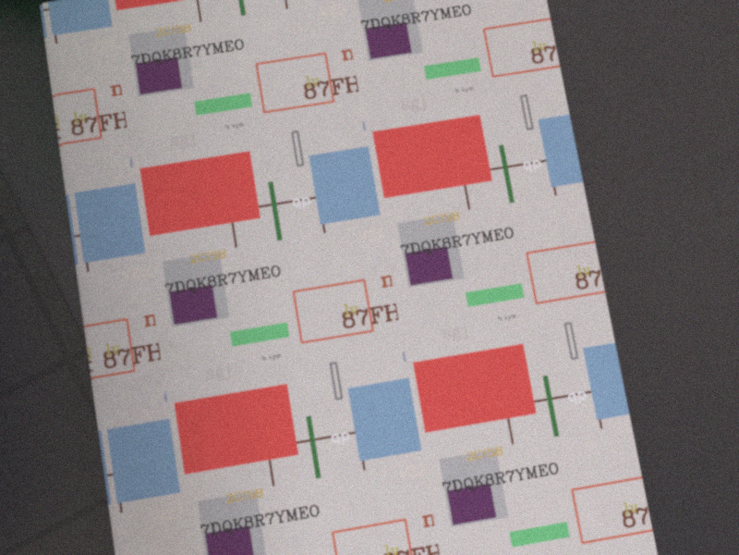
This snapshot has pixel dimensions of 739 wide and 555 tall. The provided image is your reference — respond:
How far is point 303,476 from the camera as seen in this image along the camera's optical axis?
0.307m

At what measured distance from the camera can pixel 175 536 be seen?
11.96 inches

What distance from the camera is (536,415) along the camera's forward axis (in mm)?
312

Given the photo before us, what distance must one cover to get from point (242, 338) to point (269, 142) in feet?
0.186

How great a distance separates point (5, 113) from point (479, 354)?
15.9 cm

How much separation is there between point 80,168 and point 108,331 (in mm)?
48

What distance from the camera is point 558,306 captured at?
12.44 inches

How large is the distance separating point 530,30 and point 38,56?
5.85 inches

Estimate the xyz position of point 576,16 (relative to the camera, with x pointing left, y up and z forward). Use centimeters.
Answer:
(-6.4, 8.1, 34.4)

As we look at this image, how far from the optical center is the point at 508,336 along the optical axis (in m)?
0.314

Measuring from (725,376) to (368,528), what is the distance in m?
0.116

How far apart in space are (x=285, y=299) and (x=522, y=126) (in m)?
0.085

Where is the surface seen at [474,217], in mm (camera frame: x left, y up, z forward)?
(-30, 17, 319)

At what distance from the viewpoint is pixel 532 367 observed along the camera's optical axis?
31.3cm

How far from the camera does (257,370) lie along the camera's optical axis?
0.311 meters

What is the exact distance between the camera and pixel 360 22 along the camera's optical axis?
1.068 ft

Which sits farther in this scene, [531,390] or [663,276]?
[663,276]

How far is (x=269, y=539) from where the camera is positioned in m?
0.305

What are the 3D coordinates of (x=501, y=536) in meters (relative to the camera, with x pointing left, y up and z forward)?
(-0.036, -0.071, 0.307)
